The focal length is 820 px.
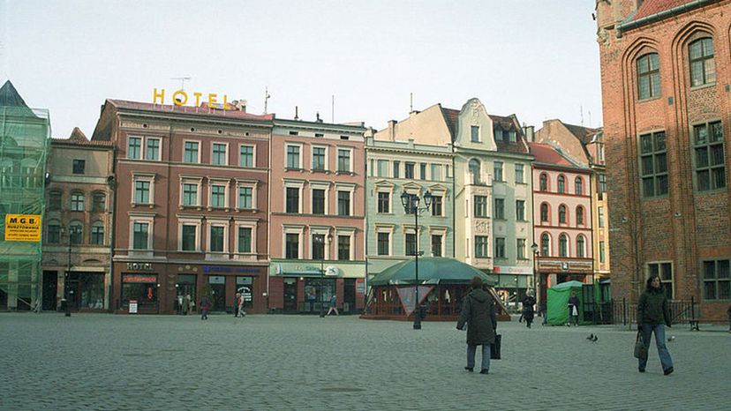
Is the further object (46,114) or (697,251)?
(46,114)

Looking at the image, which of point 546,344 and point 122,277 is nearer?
point 546,344

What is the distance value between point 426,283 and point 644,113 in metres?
16.5

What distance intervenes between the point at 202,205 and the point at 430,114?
2280 cm

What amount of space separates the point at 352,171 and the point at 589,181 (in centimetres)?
2438

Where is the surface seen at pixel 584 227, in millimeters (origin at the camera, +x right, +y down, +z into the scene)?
(20322, 2094, 76000)

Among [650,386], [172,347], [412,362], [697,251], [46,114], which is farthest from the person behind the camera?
[46,114]

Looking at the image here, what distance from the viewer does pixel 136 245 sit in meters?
60.0

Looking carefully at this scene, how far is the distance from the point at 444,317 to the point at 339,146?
23453 mm

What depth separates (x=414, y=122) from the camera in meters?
75.4

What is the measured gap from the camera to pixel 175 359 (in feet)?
52.6

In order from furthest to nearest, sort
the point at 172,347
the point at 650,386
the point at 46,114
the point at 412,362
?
the point at 46,114 → the point at 172,347 → the point at 412,362 → the point at 650,386

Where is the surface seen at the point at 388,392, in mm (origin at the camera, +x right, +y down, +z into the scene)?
(300, 2502, 10898)

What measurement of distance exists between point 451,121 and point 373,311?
1024 inches

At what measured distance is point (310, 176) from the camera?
65.8 m

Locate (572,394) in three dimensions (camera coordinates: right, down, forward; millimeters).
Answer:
(2753, 2518, 10867)

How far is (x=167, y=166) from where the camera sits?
202ft

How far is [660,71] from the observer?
3531 centimetres

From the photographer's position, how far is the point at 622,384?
1230 centimetres

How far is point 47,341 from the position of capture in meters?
21.2

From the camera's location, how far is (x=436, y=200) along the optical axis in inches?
2729

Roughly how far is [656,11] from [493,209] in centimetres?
3652

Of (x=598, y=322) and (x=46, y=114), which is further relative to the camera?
(x=46, y=114)
